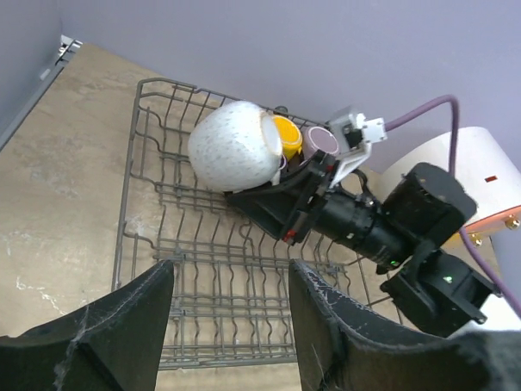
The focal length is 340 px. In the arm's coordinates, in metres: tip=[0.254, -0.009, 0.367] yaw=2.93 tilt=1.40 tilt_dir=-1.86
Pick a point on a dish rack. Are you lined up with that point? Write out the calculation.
Dish rack: at (229, 318)
Where the gripper would land if lowered straight down: (131, 363)
Gap right in the image ≈ 0.131 m
Gap up in the image ≈ 0.069 m
Image right, in the arm's axes = (cos(yaw), sin(yaw)) = (cos(2.93), sin(2.93)) = (-0.978, 0.210)
Image up, in the arm's axes = (-sin(yaw), cos(yaw)) = (-0.210, -0.978)
Move = gap right × image right + gap up × image up = 0.131 × (-0.978, 0.210) + 0.069 × (-0.210, -0.978) = (-0.143, -0.040) m
Goal = tip + move = (0.254, -0.009) + (-0.143, -0.040) = (0.111, -0.049) m
Length of the move = √((-0.143)² + (-0.040)²) = 0.148 m
Lined up (within 0.02 m)? 0.148 ≥ 0.02, so no
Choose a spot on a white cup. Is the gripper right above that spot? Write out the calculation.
White cup: at (234, 145)
Where the gripper would land if lowered straight down: (131, 363)
Gap right in the image ≈ 0.040 m
Gap up in the image ≈ 0.175 m
Image right, in the arm's axes = (cos(yaw), sin(yaw)) = (cos(2.93), sin(2.93)) = (-0.978, 0.210)
Image up, in the arm's axes = (-sin(yaw), cos(yaw)) = (-0.210, -0.978)
Move = gap right × image right + gap up × image up = 0.040 × (-0.978, 0.210) + 0.175 × (-0.210, -0.978) = (-0.076, -0.163) m
Goal = tip + move = (0.254, -0.009) + (-0.076, -0.163) = (0.178, -0.172) m
Length of the move = √((-0.076)² + (-0.163)²) = 0.180 m
Lined up (within 0.02 m)? 0.180 ≥ 0.02, so no
